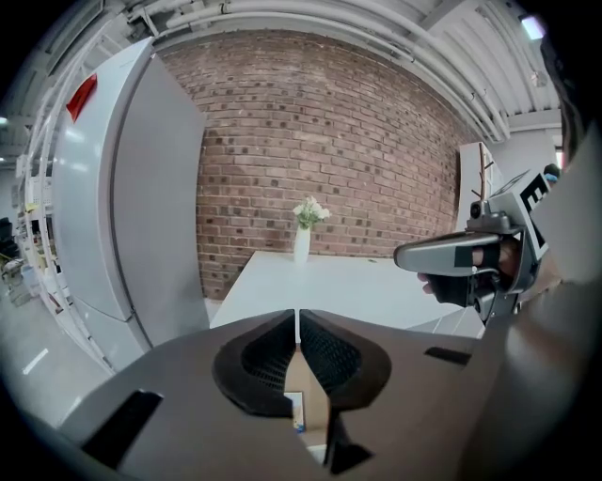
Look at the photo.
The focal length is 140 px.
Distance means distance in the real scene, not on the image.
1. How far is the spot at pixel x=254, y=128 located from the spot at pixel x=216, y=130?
23.0 cm
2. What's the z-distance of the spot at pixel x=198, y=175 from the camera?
68.9 cm
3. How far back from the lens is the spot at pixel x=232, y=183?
73.2 cm
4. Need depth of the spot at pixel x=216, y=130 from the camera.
63.9 cm
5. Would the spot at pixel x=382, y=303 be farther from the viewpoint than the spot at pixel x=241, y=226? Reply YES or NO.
NO
